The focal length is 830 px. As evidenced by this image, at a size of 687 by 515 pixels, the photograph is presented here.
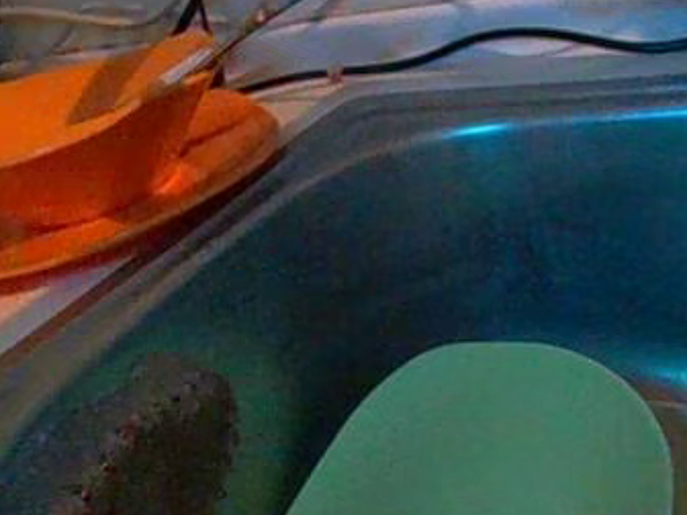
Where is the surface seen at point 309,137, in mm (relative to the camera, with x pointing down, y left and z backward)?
(-67, 18, -482)

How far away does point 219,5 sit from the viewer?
605 millimetres

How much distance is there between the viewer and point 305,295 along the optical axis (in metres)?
0.433

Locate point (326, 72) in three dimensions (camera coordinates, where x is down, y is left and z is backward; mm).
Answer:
(-124, 10, -574)

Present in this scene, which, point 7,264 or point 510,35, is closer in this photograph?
point 7,264

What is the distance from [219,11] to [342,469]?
1.163ft

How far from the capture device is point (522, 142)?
0.435m

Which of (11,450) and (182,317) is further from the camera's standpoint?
(182,317)

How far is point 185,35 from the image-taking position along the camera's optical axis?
0.517 metres

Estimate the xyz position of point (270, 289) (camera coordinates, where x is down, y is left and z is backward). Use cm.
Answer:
(1.6, 3.5, -41.8)

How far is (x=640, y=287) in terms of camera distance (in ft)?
1.421

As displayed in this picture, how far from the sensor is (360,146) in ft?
1.520

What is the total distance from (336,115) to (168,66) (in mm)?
103

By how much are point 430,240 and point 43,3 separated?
0.426 metres

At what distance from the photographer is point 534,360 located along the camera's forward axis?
36.4cm

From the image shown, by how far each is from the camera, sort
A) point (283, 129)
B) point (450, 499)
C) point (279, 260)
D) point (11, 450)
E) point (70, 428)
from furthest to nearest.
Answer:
point (283, 129) > point (279, 260) > point (450, 499) > point (11, 450) > point (70, 428)

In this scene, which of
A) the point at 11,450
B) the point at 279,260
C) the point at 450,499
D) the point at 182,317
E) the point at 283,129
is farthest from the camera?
the point at 283,129

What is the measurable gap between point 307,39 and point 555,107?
221 millimetres

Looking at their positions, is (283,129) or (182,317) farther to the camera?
(283,129)

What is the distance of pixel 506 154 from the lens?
44.1 centimetres

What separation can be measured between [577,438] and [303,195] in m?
0.195

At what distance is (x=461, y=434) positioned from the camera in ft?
1.194

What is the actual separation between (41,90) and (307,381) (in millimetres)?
257
